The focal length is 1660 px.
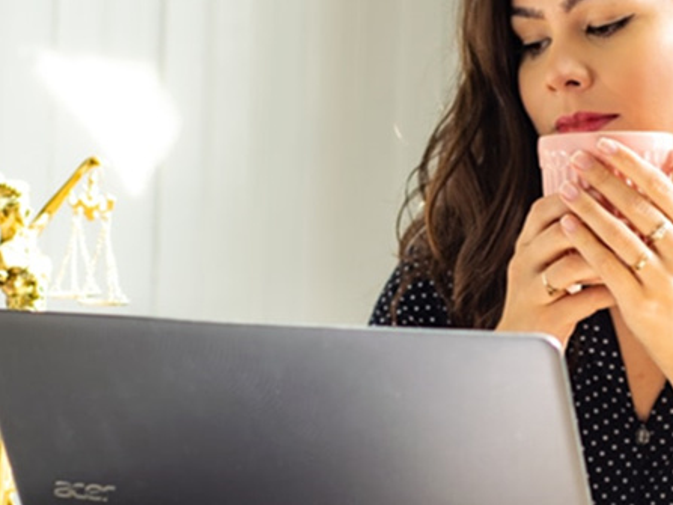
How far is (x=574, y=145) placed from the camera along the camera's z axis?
3.66 feet

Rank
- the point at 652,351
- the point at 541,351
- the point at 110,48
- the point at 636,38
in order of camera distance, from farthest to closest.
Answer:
1. the point at 110,48
2. the point at 636,38
3. the point at 652,351
4. the point at 541,351

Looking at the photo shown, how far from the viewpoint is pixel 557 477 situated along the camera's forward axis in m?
0.80

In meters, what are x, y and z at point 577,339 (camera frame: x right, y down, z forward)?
(0.21, 0.08, 1.44)

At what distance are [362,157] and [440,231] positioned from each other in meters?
1.39

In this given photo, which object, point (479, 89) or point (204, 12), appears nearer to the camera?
point (479, 89)

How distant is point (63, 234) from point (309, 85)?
21.4 inches

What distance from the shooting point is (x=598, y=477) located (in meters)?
1.39

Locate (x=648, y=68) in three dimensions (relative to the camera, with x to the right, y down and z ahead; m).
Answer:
(0.26, -0.15, 1.35)

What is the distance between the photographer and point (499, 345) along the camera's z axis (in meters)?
0.79

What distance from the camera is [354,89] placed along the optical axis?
2.92 m

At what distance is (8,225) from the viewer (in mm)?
1361

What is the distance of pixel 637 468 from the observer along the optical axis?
4.50ft

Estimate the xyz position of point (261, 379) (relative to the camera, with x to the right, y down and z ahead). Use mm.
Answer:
(-37, 63, 834)

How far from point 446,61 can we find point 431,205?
153 cm

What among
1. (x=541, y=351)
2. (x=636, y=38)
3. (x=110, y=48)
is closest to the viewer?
(x=541, y=351)

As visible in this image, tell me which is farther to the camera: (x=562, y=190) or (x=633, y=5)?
(x=633, y=5)

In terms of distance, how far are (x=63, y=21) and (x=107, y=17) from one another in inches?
3.2

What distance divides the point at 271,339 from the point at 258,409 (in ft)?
0.13

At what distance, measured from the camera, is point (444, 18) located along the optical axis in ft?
9.85

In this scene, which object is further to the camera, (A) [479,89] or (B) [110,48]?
(B) [110,48]

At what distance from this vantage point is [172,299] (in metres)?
2.69

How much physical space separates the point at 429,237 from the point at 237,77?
1245 millimetres
